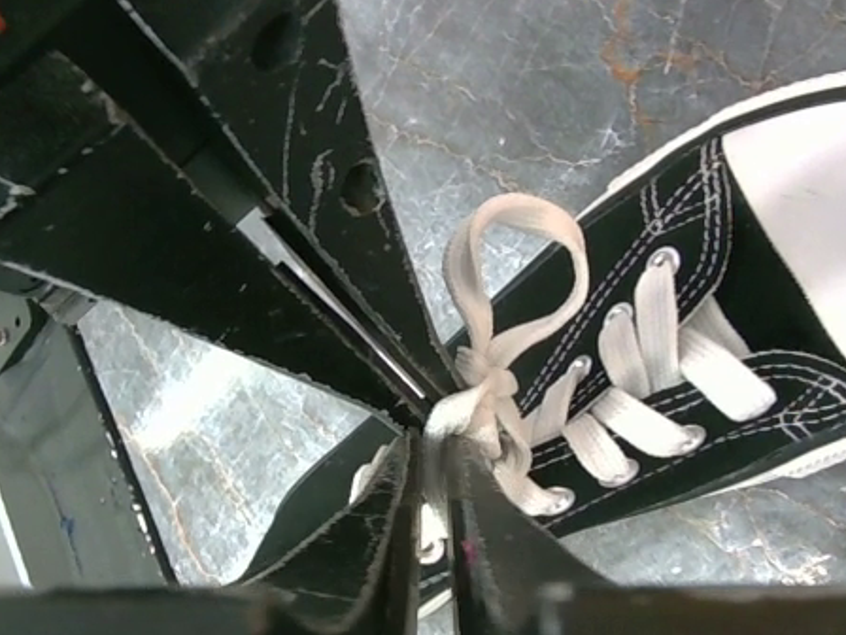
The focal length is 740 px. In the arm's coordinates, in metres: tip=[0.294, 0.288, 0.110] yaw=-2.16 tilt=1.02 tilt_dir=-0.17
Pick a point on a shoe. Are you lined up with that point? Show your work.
Shoe: pixel (822, 257)
Where the gripper would land if it went straight down: (441, 455)
Offset right in the image ≈ 0.067 m
Offset up in the image ≈ 0.041 m
Image right, in the arm's axes = (cos(yaw), sin(yaw)) = (cos(-2.16), sin(-2.16)) = (-0.556, -0.831)
Image up, in the arm's axes = (-sin(yaw), cos(yaw)) = (0.831, -0.556)
Move = offset right × image right + offset up × image up = 0.067 × (-0.556, -0.831) + 0.041 × (0.831, -0.556) = (-0.003, -0.078) m
Target = tip + move = (0.294, 0.288) + (-0.003, -0.078) = (0.291, 0.210) m
Distance to move = √((-0.003)² + (-0.078)²) = 0.078 m
Lined up (within 0.02 m)? 0.078 ≥ 0.02, so no
